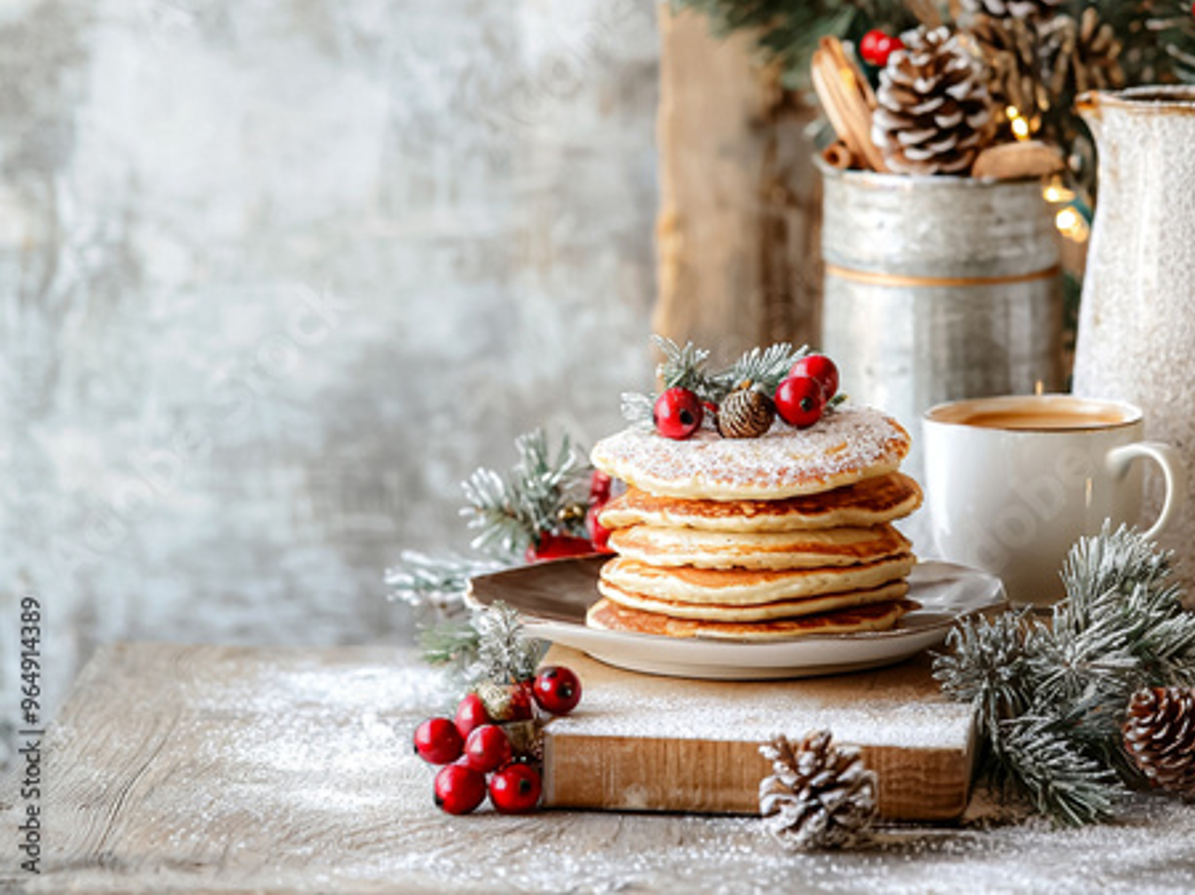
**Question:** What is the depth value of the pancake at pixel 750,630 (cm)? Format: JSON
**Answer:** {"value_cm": 110.1}

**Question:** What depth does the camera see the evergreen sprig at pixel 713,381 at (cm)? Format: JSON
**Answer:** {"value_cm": 115.9}

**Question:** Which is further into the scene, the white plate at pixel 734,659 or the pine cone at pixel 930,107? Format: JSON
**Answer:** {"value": "pine cone"}

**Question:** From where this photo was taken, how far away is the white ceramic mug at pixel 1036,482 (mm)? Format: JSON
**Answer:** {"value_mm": 1179}

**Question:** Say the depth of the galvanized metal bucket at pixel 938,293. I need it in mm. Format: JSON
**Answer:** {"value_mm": 1308}

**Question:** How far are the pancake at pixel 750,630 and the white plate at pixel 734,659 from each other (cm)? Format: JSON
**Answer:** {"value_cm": 1.4}

